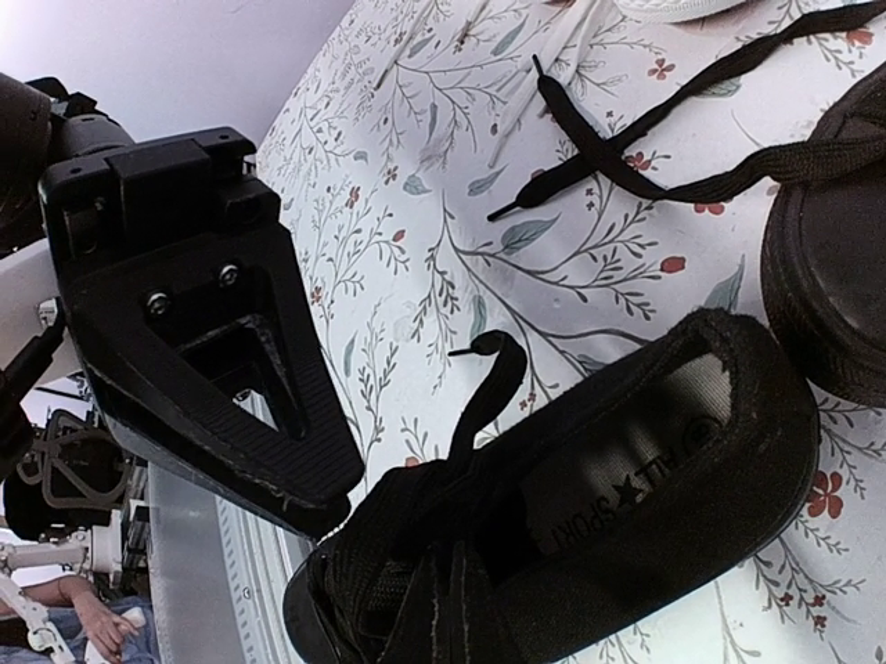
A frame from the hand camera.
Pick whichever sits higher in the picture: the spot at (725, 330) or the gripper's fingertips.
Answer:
the spot at (725, 330)
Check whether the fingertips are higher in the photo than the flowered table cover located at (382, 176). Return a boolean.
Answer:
false
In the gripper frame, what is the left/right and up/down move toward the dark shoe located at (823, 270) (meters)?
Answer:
right 0.078 m / up 0.066 m
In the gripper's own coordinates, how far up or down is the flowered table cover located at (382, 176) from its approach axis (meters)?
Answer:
up 0.050 m
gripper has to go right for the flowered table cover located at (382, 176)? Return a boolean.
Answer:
false
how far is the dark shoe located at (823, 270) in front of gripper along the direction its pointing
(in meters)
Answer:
roughly 0.012 m
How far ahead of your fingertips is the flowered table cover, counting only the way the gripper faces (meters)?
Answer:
roughly 0.263 m
